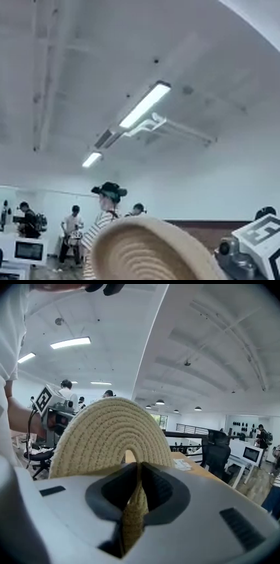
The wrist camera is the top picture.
**Could you estimate how much farther pixel (194, 180) is from the camera than the lid at (164, 271) (meters)? Digits only.**
3.66

**distance camera pixel (11, 78)
Report lengths in meters. Digits only.**
3.10

**How far back from the lens is pixel (208, 277) (meters)? Digits only.**
0.13

**From where this photo was taken, how far away is pixel (223, 224) (meters)? Digits only.**
3.00

**I wonder if pixel (237, 137) is further away from the camera than pixel (47, 51).**
yes

**Range to pixel (219, 190) (meters)? Digits only.**
3.27

**How far apart are the lid at (164, 271) and pixel (208, 277) in real space, point to point (meters)? Digits only.**
0.05

